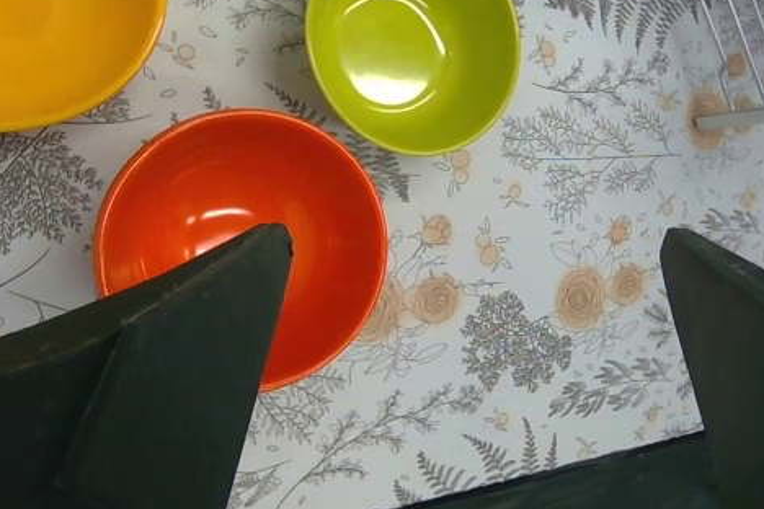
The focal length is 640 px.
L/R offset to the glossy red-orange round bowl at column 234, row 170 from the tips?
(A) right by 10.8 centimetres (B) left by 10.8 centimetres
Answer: B
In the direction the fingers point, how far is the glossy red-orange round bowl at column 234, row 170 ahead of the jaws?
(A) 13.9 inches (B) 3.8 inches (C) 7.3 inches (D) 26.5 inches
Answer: B
